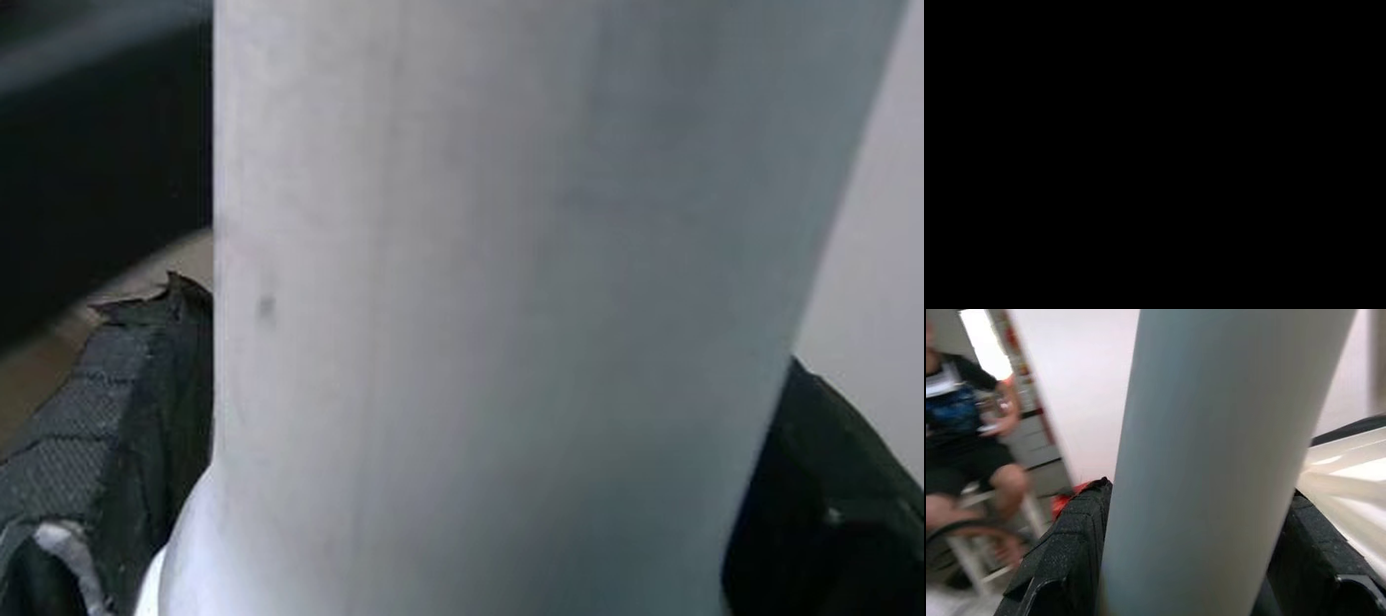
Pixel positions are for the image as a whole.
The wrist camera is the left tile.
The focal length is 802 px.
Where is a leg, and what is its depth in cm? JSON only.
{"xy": [540, 190], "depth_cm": 4.8}
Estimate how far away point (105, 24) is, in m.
0.276
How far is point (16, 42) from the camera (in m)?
0.258
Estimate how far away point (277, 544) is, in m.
0.058
